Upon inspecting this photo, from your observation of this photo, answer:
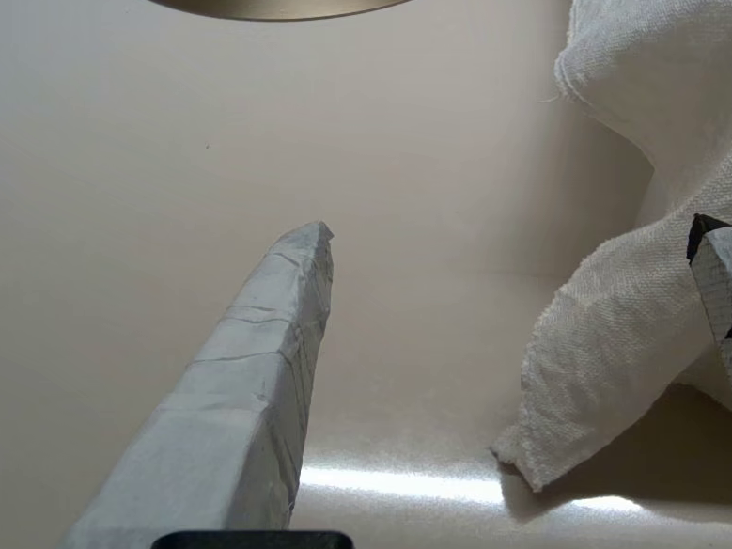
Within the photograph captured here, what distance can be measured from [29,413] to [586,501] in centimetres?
19.5

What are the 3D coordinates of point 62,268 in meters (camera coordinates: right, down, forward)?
(-0.121, -0.003, 0.265)

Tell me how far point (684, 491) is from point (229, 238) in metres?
0.198

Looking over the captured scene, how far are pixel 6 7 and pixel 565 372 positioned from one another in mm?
374

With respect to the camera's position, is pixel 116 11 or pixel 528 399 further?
pixel 116 11

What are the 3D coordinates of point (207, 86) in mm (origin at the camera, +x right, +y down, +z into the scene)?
(-78, -94, 316)

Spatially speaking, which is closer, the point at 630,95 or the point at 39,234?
the point at 630,95

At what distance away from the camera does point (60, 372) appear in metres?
0.240

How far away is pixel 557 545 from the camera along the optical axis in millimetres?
183

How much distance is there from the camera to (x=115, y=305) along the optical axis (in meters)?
0.252

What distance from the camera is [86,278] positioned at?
261 millimetres

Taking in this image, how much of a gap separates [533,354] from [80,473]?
157 mm

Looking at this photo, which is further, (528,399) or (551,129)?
(551,129)

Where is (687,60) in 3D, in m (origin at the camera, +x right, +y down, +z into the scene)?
(0.086, -0.058, 0.150)

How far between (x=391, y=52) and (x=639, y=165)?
0.464 feet

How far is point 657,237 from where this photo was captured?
13.5 cm

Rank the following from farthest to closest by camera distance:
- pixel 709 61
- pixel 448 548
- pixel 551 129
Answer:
pixel 551 129
pixel 448 548
pixel 709 61

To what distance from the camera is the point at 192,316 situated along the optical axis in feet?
0.804

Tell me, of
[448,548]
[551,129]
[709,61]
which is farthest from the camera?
[551,129]

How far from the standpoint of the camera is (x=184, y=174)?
28.6 cm

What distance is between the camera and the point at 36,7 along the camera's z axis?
1.200 feet

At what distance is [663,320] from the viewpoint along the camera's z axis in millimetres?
135

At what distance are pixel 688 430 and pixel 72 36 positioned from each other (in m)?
0.358
